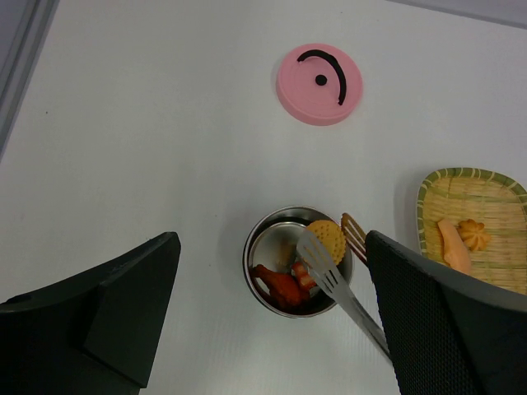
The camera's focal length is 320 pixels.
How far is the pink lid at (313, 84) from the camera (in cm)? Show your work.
Physical size ≈ 12.4 cm
Endpoints: (277, 84), (361, 84)
Size in the image = 361 - 277 = 84 px
Depth = focal length × physical size / size in the image = 320 × 12.4 / 84 = 47.2 cm
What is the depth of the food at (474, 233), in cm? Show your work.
Physical size ≈ 4.3 cm
Endpoints: (466, 220), (483, 249)
Size in the image = √((483 - 466)² + (249 - 220)²) = 34 px
Depth = focal length × physical size / size in the image = 320 × 4.3 / 34 = 40.5 cm
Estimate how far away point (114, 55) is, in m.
0.44
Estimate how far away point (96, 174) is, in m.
0.40
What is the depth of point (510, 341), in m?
0.06
